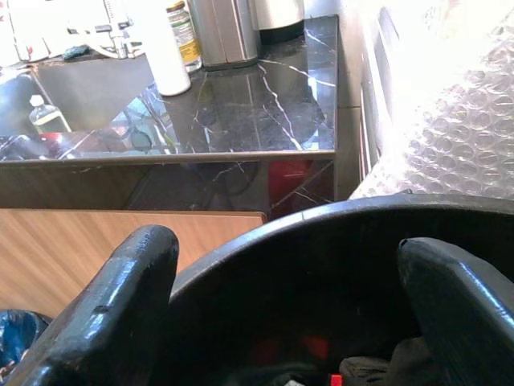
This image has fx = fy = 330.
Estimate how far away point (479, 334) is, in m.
0.066
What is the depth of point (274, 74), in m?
0.562
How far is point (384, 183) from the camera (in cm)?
21.0
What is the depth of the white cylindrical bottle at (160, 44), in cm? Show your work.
True size ≈ 5.5 cm
Endpoints: (144, 50), (176, 40)
Apparent size = √((176 - 144)² + (50 - 40)²) = 34 px
Distance from the camera = focal length × true size / apparent size = 330 × 5.5 / 34 = 53.4 cm
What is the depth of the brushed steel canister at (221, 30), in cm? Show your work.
True size ≈ 10.0 cm
Endpoints: (197, 36), (251, 23)
Apparent size = √((251 - 197)² + (36 - 23)²) = 56 px
Distance from the camera = focal length × true size / apparent size = 330 × 10.0 / 56 = 58.9 cm
